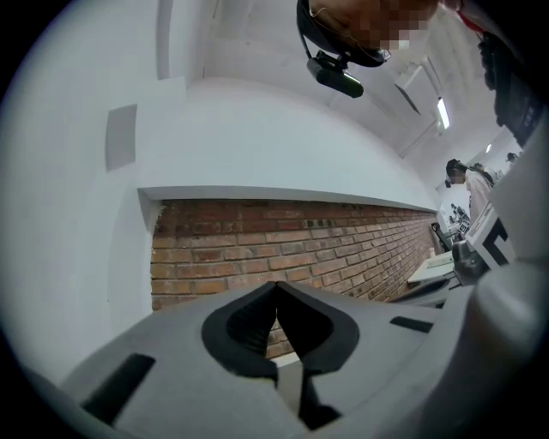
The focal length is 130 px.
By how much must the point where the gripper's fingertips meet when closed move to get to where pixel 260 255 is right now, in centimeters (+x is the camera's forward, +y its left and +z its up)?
(41.9, 6.8, -9.7)

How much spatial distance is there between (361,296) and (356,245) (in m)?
0.30

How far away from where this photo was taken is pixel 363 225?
0.81m

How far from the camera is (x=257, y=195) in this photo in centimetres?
54.4

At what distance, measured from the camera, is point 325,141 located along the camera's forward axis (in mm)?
818

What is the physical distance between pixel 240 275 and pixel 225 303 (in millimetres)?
445

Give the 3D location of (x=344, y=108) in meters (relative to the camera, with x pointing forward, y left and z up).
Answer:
(1.639, -1.179, 1.885)

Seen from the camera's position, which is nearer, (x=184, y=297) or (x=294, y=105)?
(x=184, y=297)

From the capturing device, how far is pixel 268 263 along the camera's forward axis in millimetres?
524

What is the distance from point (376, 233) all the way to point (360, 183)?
41.0 centimetres

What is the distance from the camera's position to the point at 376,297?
0.60m

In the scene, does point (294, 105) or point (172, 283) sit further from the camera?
point (294, 105)

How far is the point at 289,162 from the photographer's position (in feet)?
1.92

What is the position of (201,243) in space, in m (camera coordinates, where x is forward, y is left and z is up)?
(0.474, 0.294, -0.095)

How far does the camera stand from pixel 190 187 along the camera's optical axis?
0.41 m

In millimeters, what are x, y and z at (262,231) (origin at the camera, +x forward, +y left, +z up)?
(572, 57, -56)

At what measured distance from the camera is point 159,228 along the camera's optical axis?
1.429ft

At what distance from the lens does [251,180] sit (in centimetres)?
48.0

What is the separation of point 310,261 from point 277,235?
0.661ft

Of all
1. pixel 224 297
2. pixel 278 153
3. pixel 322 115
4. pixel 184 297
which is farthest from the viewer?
pixel 322 115

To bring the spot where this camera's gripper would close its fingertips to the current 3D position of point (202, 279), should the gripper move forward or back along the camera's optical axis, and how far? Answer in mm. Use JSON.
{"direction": "forward", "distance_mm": 310}

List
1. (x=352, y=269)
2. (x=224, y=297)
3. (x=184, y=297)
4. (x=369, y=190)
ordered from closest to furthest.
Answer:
(x=224, y=297) < (x=184, y=297) < (x=352, y=269) < (x=369, y=190)

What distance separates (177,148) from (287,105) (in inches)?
40.47

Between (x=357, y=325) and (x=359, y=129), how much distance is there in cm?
227.2

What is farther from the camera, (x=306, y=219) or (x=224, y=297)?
(x=306, y=219)

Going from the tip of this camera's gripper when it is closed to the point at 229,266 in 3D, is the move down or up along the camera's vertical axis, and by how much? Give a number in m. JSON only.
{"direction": "down", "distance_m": 0.130}

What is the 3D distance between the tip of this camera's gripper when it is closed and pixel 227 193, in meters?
0.46
